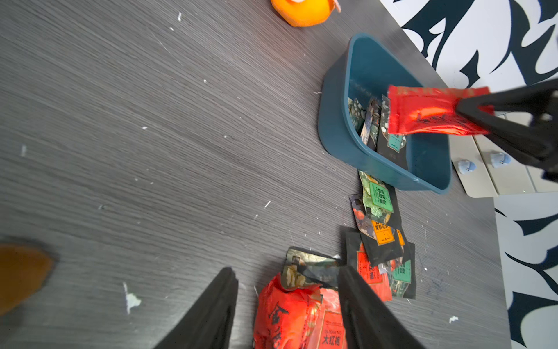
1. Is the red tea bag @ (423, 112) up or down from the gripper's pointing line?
Go up.
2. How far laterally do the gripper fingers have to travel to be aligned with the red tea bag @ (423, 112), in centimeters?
15.1 cm to the right, roughly.
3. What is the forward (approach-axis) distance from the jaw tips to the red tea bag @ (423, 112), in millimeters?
About 151 mm.
